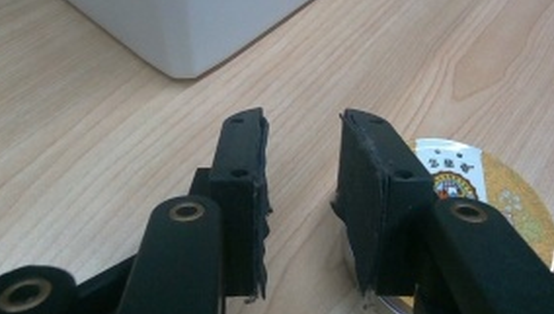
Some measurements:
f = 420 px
distance from camera to the spot at pixel (279, 92) (cm)? Leave out the unit.

20.1

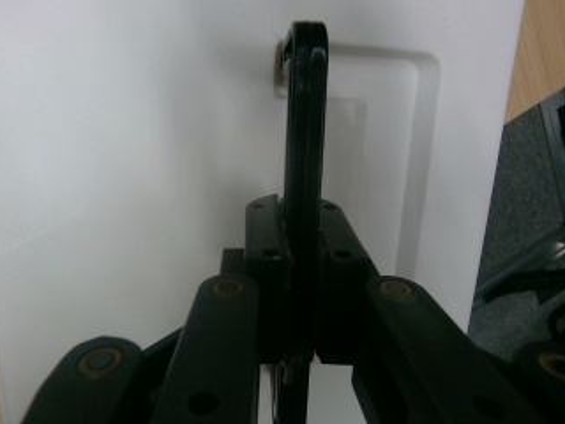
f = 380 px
distance from camera to the spot at pixel (332, 257) (cm)? Leave out the unit.

8.1

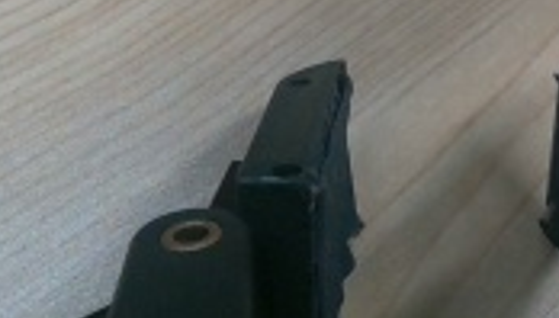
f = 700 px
distance from camera to the spot at pixel (268, 159) (cm)? Leave out the unit.

7.6

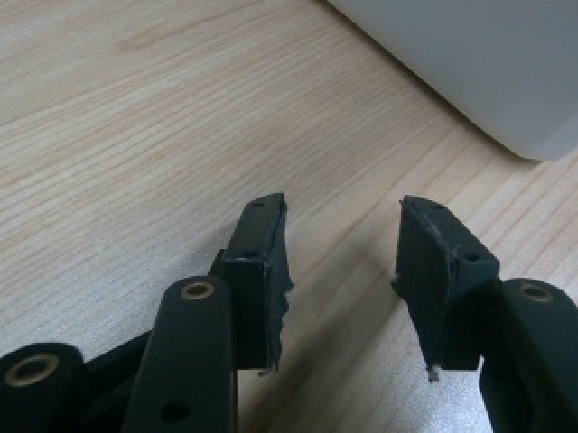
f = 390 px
distance from camera to the spot at pixel (152, 138) (cm)? Leave out the unit.

12.6

